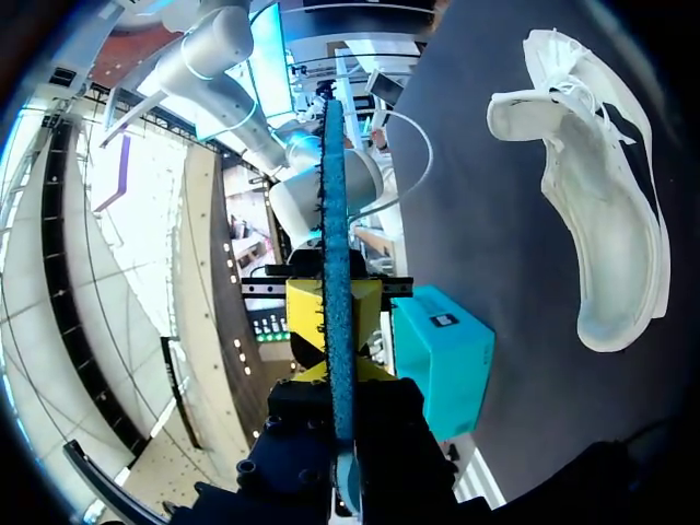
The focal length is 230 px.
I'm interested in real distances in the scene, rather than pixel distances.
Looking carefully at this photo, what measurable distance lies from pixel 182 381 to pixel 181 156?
547.2 cm

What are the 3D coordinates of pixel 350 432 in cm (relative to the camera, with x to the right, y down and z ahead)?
(0.1, 5.4, 6.2)

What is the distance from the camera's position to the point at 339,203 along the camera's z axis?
0.064 metres

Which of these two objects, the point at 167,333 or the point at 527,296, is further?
the point at 167,333

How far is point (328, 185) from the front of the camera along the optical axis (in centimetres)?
6.4

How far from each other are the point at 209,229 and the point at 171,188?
1.589 meters

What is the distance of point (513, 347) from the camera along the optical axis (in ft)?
0.999

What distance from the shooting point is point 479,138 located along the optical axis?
308mm

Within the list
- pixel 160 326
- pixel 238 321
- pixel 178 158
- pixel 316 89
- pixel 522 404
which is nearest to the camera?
pixel 522 404

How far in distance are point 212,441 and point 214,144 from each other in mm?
7823

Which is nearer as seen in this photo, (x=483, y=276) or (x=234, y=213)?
(x=483, y=276)

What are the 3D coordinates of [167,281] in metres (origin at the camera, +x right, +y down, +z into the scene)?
(-4.158, 0.314, 4.170)

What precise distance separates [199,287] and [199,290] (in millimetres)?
83

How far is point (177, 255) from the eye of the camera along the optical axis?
176.24 inches

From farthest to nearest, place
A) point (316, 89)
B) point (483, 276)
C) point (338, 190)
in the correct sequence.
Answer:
point (316, 89) > point (483, 276) > point (338, 190)

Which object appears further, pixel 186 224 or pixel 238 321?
pixel 238 321

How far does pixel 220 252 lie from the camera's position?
580.3 centimetres

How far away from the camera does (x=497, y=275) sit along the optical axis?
0.349 meters

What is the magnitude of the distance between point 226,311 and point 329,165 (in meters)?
6.723

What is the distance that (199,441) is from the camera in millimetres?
3582

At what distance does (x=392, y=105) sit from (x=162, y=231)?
5384 millimetres

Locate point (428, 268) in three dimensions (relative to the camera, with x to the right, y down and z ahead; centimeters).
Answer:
(26.3, 0.1, 72.5)

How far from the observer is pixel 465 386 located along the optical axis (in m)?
0.381
